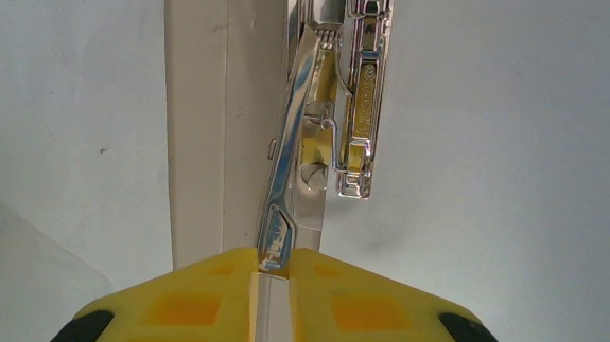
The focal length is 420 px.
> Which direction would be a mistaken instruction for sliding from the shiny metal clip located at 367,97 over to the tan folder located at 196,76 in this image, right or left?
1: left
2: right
2
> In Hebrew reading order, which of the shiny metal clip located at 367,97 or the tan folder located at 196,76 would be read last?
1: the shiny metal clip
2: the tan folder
2
